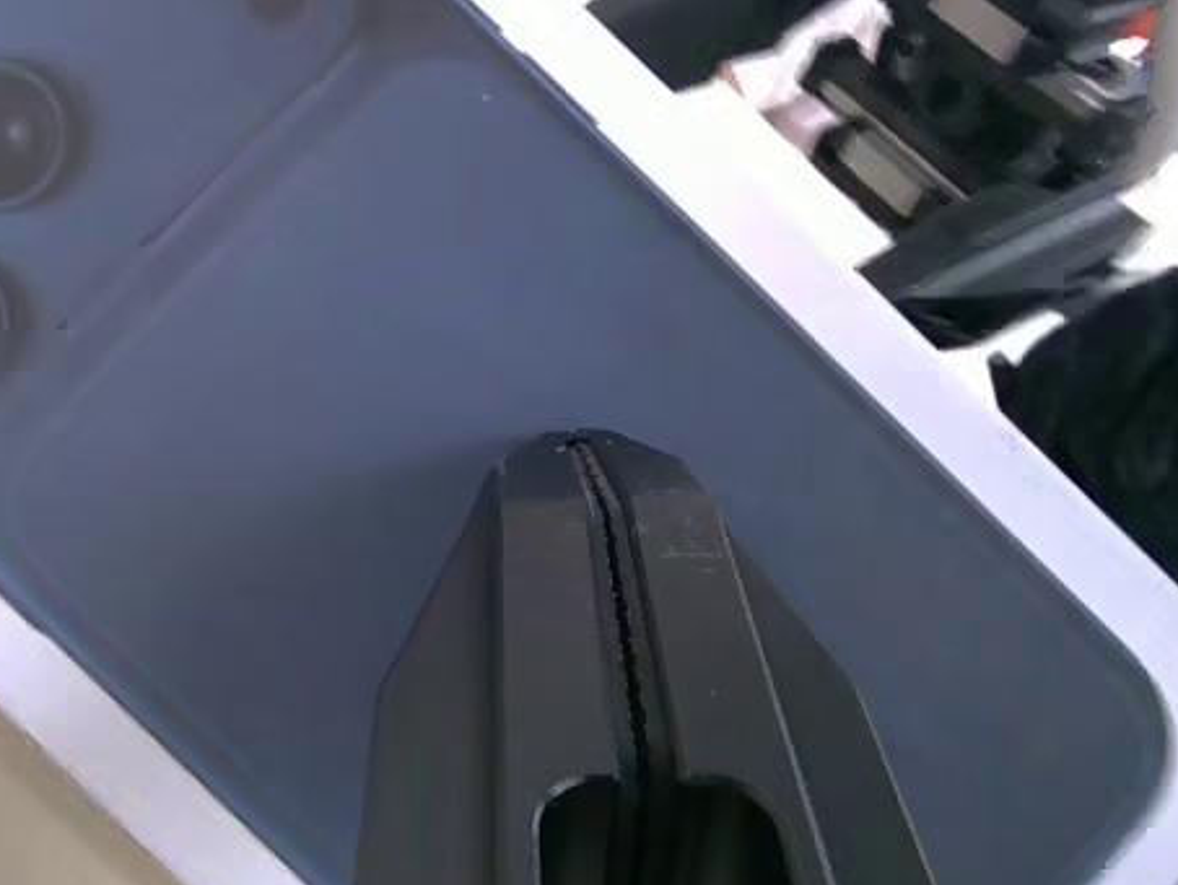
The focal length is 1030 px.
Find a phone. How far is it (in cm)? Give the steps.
Pixel: (146, 208)
Endpoints: (156, 734), (674, 211)
Apparent span = √((674 - 156)² + (734 - 211)²) = 736 px
Actual span ≈ 7.6 cm
Depth = focal length × actual span / apparent span = 1030 × 7.6 / 736 = 10.6 cm
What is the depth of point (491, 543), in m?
0.075
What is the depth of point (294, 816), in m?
0.104
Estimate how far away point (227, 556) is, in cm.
10.5
